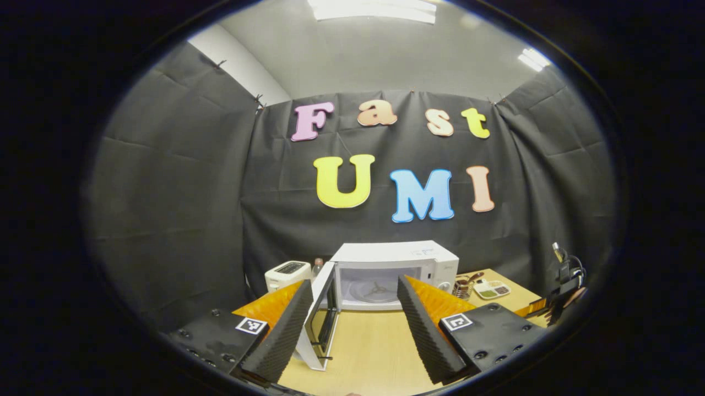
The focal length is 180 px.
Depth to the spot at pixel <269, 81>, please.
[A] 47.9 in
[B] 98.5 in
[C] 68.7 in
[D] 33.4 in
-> [C]
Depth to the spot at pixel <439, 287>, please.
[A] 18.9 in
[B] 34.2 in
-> [A]
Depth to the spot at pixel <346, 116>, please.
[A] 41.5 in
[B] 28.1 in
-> [A]
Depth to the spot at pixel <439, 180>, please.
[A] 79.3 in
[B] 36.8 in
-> [B]
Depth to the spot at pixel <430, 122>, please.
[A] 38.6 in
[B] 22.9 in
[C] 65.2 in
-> [A]
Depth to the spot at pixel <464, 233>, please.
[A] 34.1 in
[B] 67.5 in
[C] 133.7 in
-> [A]
